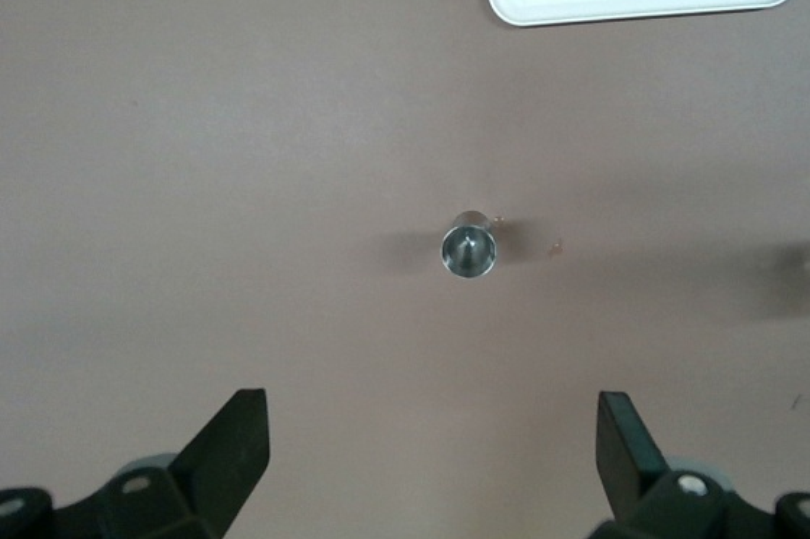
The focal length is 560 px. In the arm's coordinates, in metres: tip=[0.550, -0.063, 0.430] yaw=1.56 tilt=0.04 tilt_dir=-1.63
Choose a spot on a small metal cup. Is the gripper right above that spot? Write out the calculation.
Small metal cup: pixel (470, 250)
Going straight down, the gripper lands at: (469, 252)
Offset right in the image: about 0.002 m
Offset up in the image: about 0.002 m
Image right, in the arm's axes = (cos(yaw), sin(yaw)) = (cos(1.56), sin(1.56)) = (0.011, 1.000)
Image up, in the arm's axes = (-sin(yaw), cos(yaw)) = (-1.000, 0.011)
Move = offset right * image right + offset up * image up = 0.002 * (0.011, 1.000) + 0.002 * (-1.000, 0.011) = (-0.002, 0.002) m
Goal = tip + move = (0.550, -0.063) + (-0.002, 0.002) = (0.548, -0.061) m
Length of the move = sqrt((-0.002)^2 + 0.002^2) = 0.003 m
Lined up (within 0.02 m)? 0.003 < 0.02, so yes
